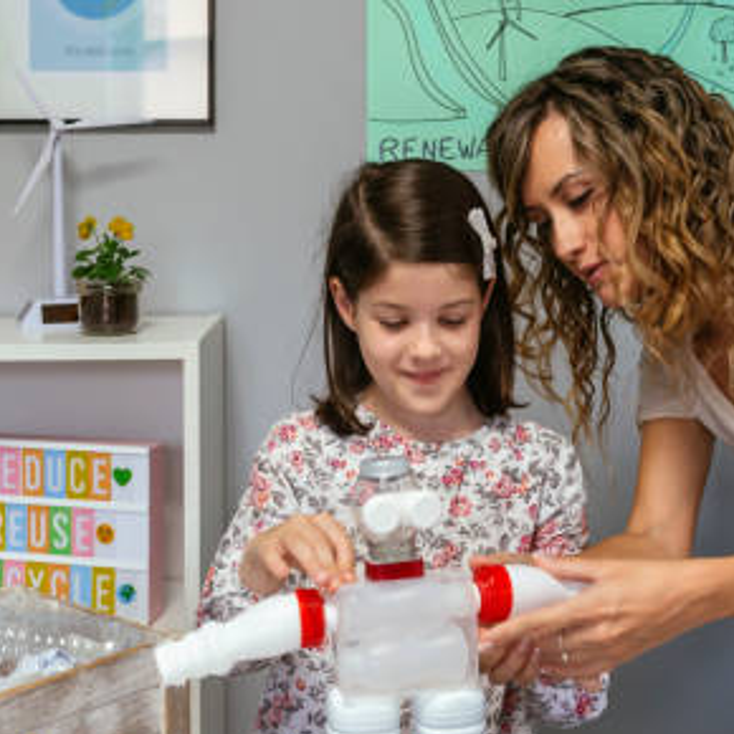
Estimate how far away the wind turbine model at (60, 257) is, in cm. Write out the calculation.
Edge pixels: (125, 75), (116, 333)
Real size ≈ 38.5 cm
Size in the image = sqrt((125 - 116)^2 + (333 - 75)^2) = 258 px
Focal length ≈ 1410 px
Distance from the camera = focal length * real size / size in the image = 1410 * 38.5 / 258 = 210.4 cm
